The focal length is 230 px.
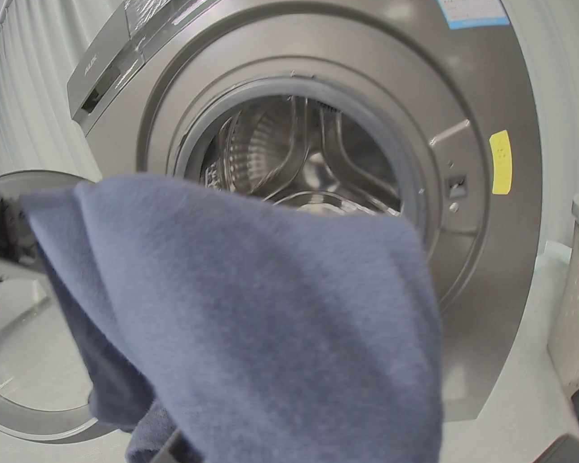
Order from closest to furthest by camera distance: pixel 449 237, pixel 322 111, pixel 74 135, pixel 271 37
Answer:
1. pixel 271 37
2. pixel 449 237
3. pixel 322 111
4. pixel 74 135

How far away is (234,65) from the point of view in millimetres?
221

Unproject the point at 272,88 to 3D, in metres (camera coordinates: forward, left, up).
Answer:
(0.218, 0.012, 0.145)

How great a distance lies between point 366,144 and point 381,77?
0.31m

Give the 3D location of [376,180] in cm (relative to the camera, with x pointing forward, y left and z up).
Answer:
(51.1, -19.4, 11.2)

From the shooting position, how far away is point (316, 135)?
498 millimetres

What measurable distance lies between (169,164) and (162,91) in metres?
0.10

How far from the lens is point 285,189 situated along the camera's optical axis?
58.0cm

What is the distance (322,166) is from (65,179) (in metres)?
0.49

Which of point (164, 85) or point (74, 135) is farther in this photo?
point (74, 135)

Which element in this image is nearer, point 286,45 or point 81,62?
point 286,45

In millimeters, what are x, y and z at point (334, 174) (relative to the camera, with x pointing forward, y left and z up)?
(528, -103, 128)

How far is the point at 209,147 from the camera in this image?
313 millimetres

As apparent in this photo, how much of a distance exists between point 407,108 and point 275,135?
14.93 inches

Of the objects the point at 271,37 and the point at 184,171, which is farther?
the point at 184,171

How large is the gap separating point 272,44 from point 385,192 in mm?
400

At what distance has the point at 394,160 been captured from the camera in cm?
22.0

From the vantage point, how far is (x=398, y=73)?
0.19 m

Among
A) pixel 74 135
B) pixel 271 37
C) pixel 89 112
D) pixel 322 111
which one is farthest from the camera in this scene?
pixel 74 135

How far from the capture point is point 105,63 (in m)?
0.23

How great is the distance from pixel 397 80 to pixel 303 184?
38.0 centimetres

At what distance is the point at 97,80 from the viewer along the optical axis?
9.44 inches

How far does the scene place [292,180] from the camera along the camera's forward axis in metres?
0.56
